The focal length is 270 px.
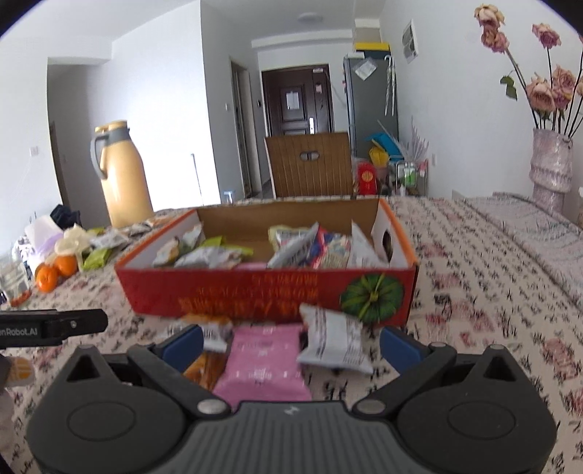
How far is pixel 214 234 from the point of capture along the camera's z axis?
481 mm

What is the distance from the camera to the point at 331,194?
1234 mm

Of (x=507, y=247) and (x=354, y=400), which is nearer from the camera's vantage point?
(x=354, y=400)

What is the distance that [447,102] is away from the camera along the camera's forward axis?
123.0 cm

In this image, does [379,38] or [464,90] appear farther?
[379,38]

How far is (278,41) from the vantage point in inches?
132.12

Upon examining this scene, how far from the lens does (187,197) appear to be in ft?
9.419

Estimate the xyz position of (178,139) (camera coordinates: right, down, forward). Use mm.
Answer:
(-1253, -1357, 2556)

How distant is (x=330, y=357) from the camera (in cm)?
19.3

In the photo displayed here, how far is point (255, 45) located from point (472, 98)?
4.083m

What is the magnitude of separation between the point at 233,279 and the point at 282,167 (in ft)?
3.392

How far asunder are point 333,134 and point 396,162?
1087 mm

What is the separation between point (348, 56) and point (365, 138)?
1.010 meters

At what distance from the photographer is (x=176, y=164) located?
2.695m

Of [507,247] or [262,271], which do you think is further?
[507,247]

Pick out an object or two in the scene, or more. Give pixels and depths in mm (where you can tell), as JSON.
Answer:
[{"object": "vase", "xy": [550, 164]}, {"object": "white packet", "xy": [333, 341], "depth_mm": 200}, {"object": "orange packet", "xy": [207, 368], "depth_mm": 203}, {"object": "red box", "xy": [254, 291], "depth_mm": 247}, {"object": "pink packet", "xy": [263, 364], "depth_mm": 200}]

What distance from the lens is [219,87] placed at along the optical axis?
2590 mm

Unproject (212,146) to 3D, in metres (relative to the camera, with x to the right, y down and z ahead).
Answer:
(-0.847, -1.242, 2.600)
